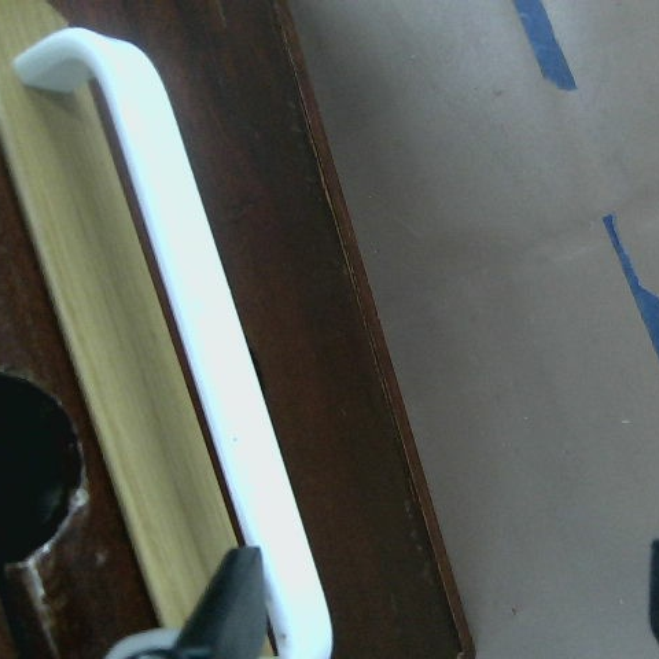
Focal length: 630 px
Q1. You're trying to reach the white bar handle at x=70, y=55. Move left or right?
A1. left

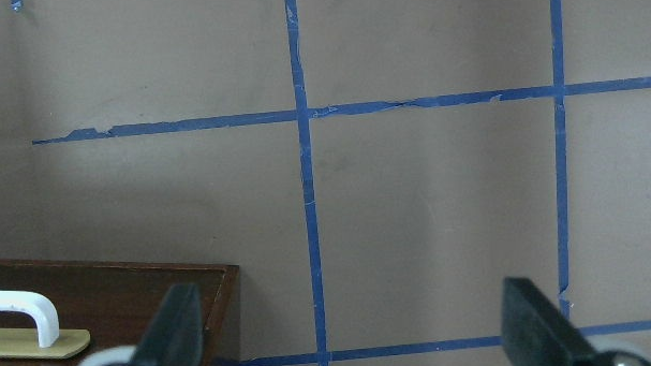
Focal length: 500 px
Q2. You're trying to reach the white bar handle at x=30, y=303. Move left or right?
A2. left

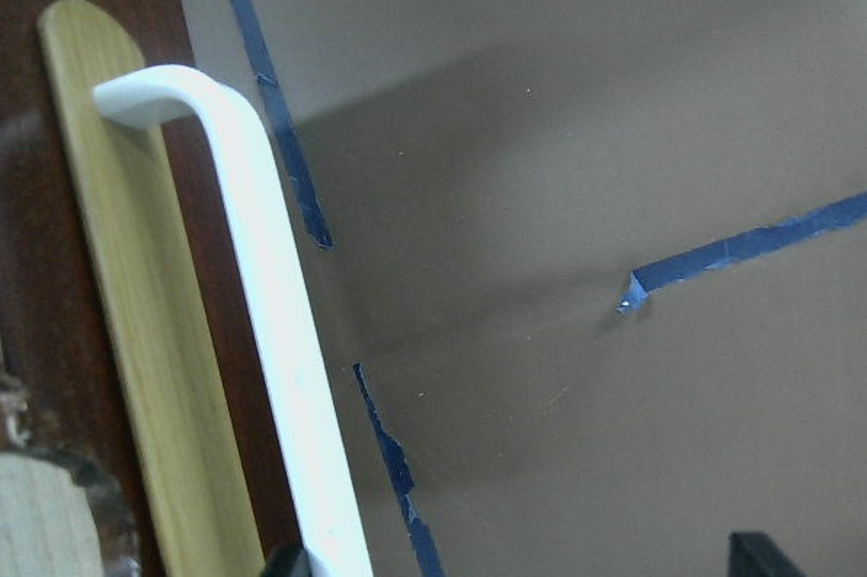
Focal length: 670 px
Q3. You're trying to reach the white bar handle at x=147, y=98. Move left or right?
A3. left

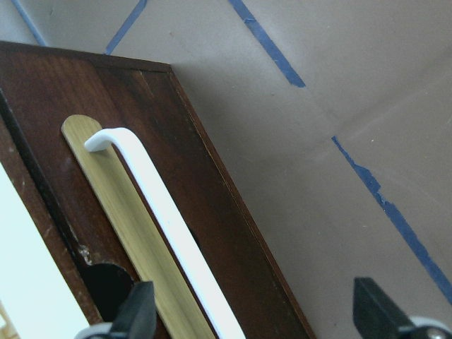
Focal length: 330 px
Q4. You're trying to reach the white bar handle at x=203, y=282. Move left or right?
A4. left

